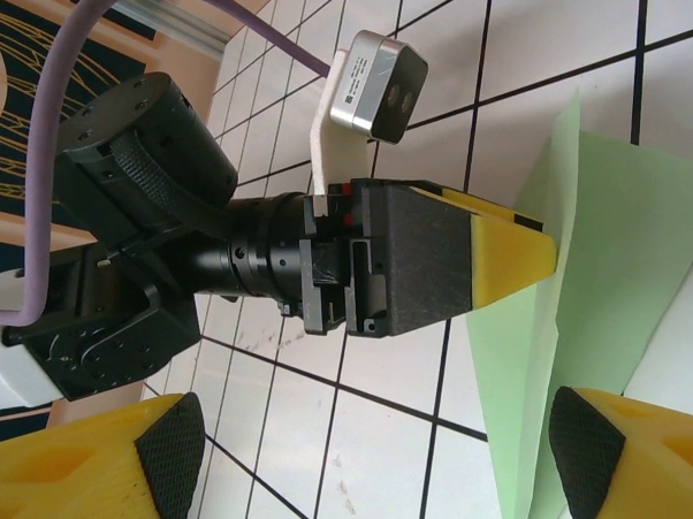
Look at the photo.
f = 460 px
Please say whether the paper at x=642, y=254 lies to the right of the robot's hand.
Yep
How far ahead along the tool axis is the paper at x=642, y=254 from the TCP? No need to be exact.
4 in
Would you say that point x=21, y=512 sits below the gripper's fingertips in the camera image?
Yep
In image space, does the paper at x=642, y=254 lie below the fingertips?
Nope
